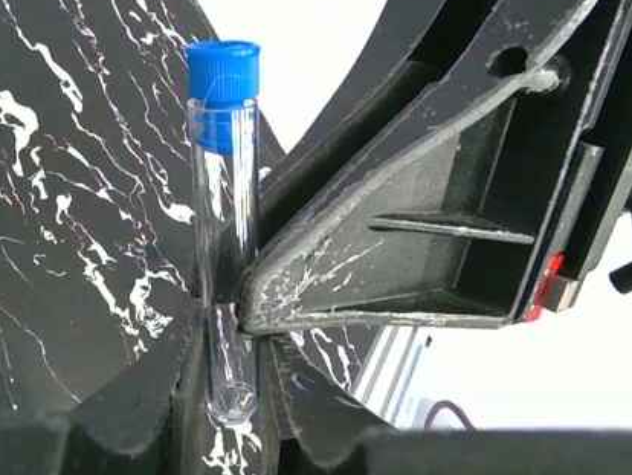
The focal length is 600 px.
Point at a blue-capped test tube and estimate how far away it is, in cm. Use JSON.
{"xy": [222, 67], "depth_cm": 10.0}
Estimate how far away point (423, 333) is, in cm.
71.3
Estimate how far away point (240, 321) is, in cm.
12.2
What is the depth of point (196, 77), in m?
0.102
